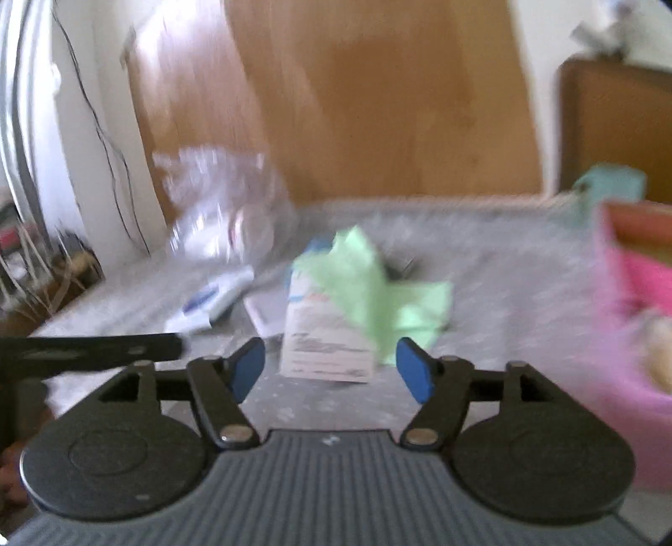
- What distance separates the point located at (345, 311) from the camera? Tell me briefly.
- 263 millimetres.
- Need depth of the white pack located at (210, 300) from the camera. Tell me briefly.
- About 329 millimetres from the camera.
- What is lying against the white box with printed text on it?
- A light green cloth
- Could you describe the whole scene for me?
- A black gripper with blue tips faces a grey patterned sheet with a white printed box, a light green cloth, a white-and-blue pack and a clear plastic bag on it. A pink container sits at the right, and a brown wooden panel stands behind against a white wall. Cables hang and lie in a tangle on the left.
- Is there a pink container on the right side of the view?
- Yes
- is the spot at pixel (360, 142) behind the spot at pixel (245, 301) depth-wise
Yes or no?
- Yes
- From the camera's point of view, is the spot at pixel (529, 75) or the spot at pixel (114, 393) farther away? Tell me briefly.
- It would be the spot at pixel (529, 75).
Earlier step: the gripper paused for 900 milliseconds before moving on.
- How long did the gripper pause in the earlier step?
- The gripper paused for 900 milliseconds.
